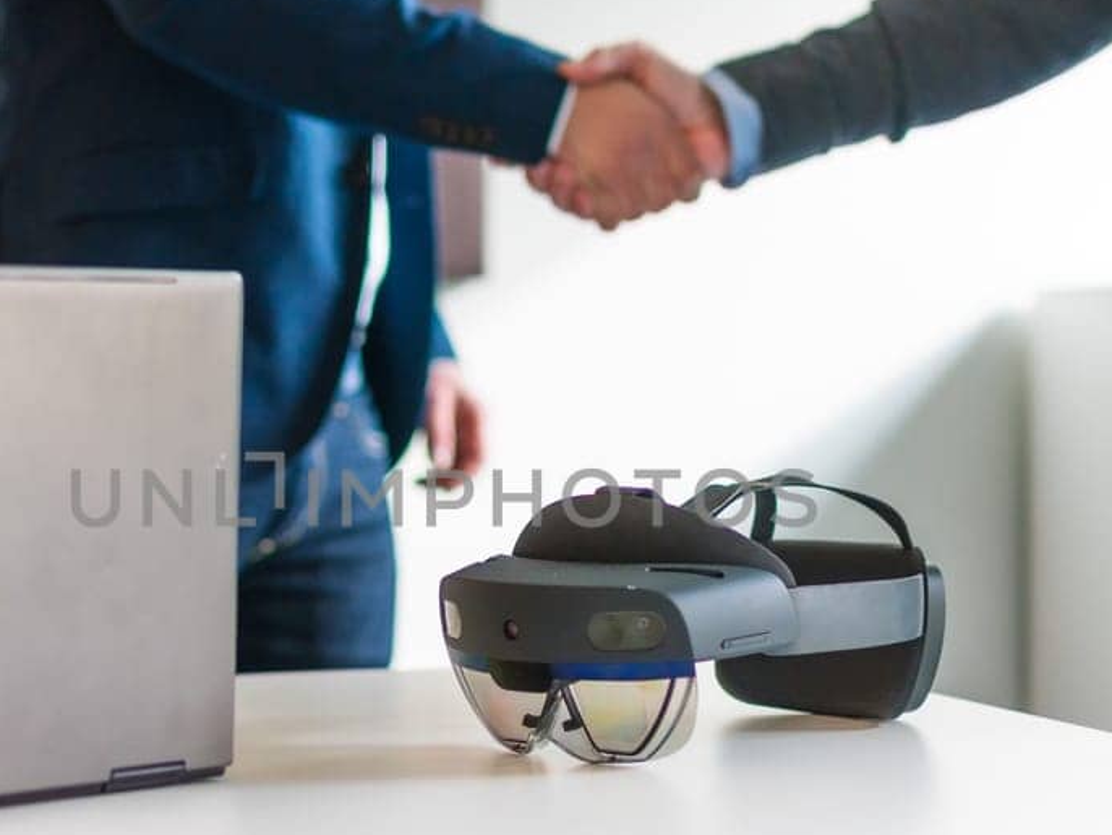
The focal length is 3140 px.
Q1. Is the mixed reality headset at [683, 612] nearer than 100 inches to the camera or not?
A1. yes

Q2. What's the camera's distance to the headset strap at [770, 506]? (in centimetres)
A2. ~163.6 centimetres

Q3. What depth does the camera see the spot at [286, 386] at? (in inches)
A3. ~88.8 inches

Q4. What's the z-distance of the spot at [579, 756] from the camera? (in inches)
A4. ~58.6 inches

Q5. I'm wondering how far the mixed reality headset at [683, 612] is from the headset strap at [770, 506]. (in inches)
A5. ~7.8 inches

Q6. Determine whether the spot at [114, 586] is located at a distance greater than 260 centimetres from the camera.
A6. no

